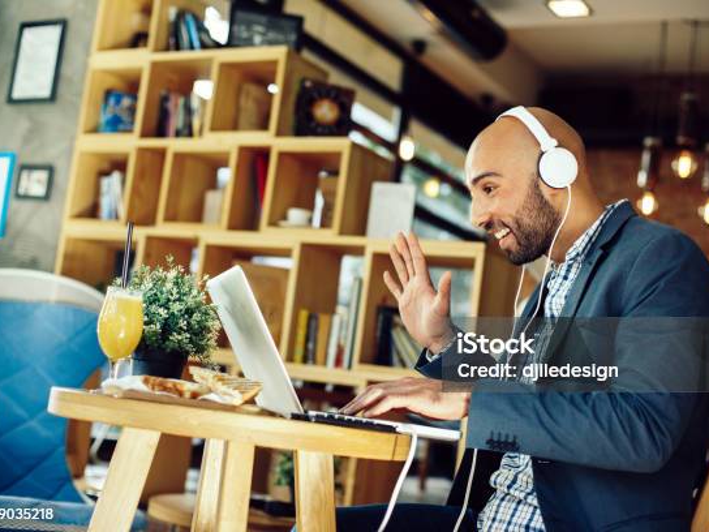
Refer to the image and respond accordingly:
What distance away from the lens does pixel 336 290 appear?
4.17 meters

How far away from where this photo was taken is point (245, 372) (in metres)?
1.66

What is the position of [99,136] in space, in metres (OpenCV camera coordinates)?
(-1.10, -0.56, 4.22)

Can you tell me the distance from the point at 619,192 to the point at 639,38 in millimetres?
1564

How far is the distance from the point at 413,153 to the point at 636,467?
20.4 feet

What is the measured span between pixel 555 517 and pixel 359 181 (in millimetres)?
2671

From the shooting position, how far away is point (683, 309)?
1310mm

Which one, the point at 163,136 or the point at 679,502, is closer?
the point at 679,502

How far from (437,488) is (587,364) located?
562cm

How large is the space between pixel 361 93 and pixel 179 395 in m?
5.66

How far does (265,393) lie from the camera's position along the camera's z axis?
158 centimetres

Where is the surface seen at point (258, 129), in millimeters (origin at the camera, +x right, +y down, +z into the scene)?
(-425, -604, 4316)

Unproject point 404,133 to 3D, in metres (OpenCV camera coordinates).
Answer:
(0.38, -1.00, 7.36)

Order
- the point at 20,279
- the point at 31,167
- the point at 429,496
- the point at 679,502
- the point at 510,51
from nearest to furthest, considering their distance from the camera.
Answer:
the point at 679,502 < the point at 20,279 < the point at 31,167 < the point at 429,496 < the point at 510,51

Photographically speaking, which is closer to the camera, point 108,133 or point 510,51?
point 108,133

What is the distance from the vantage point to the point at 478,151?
1621 millimetres

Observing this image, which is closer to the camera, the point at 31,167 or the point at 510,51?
the point at 31,167

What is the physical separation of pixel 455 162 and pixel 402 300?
6.81 metres

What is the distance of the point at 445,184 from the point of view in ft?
26.5

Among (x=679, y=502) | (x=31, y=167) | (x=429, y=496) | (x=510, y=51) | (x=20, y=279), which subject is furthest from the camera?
(x=510, y=51)

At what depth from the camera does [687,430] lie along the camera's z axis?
1380 millimetres

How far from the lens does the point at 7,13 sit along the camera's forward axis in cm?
329

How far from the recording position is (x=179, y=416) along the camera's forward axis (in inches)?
49.3
